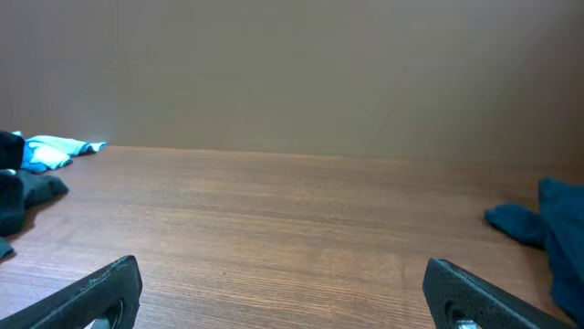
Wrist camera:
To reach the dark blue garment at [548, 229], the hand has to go right.
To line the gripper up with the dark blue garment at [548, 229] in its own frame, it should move 0.31m to the right and 0.14m down.
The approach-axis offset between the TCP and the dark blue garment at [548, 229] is 0.21m.
